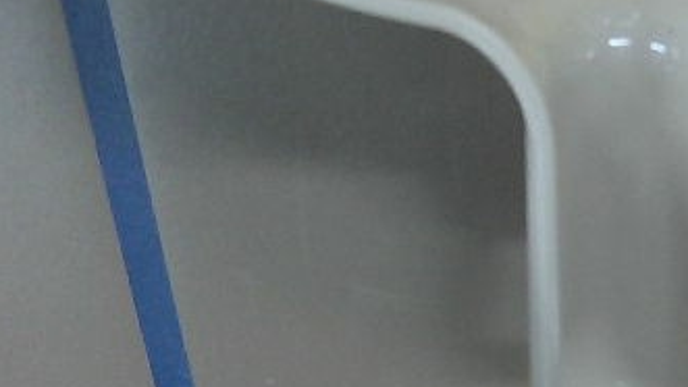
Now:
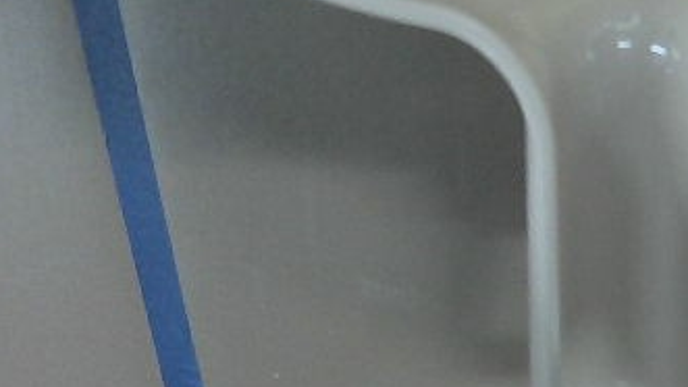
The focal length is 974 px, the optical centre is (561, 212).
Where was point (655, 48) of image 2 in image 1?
[655, 46]
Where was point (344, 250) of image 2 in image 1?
[337, 254]
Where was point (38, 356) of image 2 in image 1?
[28, 362]
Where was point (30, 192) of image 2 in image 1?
[19, 196]
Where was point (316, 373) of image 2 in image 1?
[310, 378]
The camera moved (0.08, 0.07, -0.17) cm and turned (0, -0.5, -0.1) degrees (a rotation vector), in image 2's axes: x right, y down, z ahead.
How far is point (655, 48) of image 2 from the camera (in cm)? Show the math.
Same point in image 1: (655, 46)
Lens distortion: small
Corrected for the turn = (655, 46) rotated by (0, 0.5, 0.1) degrees = (664, 46)
Parallax in x = 664 - 655 = 9 px, too small to triangulate
Depth by eye ≈ 15.6 cm
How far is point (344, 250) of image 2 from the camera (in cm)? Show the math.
Same point in image 1: (337, 254)
Lens distortion: small
Corrected for the turn = (337, 254) rotated by (0, 0.5, 0.1) degrees = (346, 254)
Parallax in y = 254 - 250 = 4 px, too small to triangulate
Depth by eye ≈ 22.4 cm
